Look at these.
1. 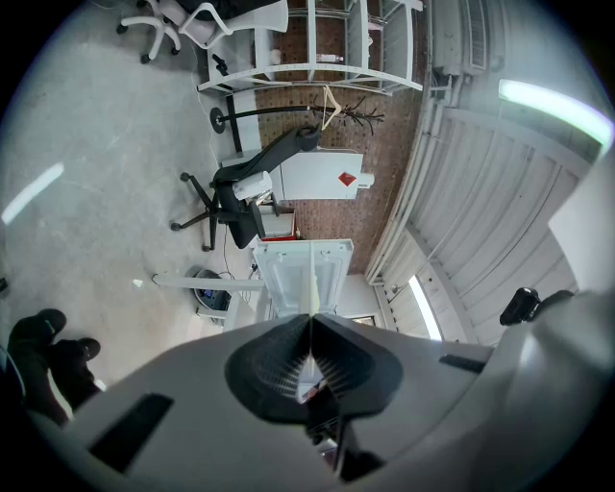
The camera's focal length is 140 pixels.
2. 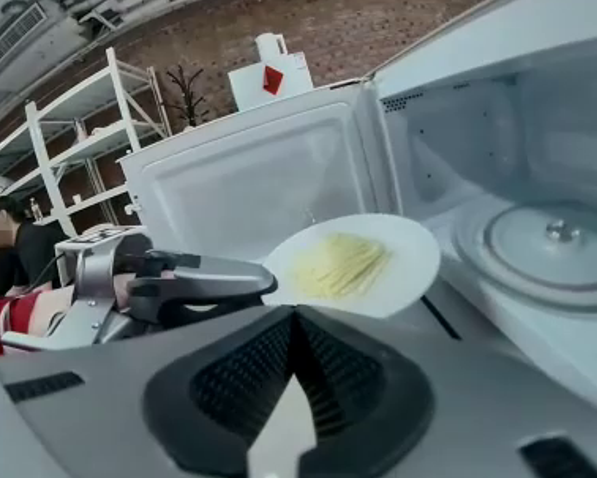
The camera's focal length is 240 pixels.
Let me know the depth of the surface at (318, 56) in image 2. about 156.8 centimetres
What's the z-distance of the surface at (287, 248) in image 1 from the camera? about 31.0 centimetres
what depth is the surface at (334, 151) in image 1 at about 120.2 centimetres
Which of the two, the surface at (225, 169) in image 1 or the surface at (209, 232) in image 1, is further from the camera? the surface at (209, 232) in image 1
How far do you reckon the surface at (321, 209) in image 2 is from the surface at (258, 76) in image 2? about 129.1 centimetres
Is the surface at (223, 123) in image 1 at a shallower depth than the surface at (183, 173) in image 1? no
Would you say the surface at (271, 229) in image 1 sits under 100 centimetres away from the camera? no
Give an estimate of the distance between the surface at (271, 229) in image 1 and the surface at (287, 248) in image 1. about 162.7 centimetres
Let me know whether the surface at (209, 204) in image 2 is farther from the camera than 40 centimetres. no
